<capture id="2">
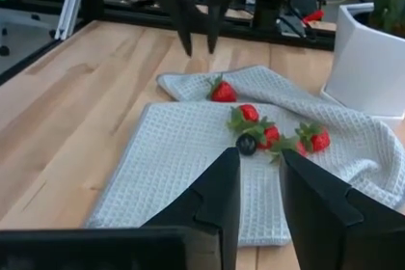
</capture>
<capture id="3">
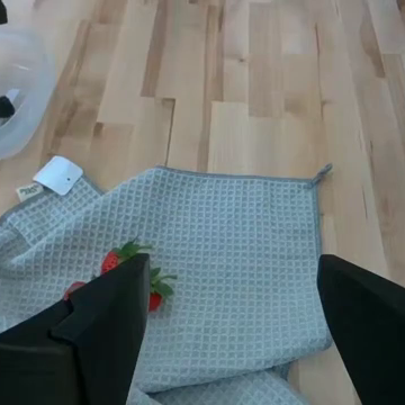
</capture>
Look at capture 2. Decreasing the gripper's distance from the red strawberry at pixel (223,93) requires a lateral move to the left.
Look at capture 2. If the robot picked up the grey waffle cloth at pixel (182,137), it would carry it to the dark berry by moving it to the right in the frame.
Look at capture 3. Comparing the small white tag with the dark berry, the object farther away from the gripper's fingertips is the dark berry.
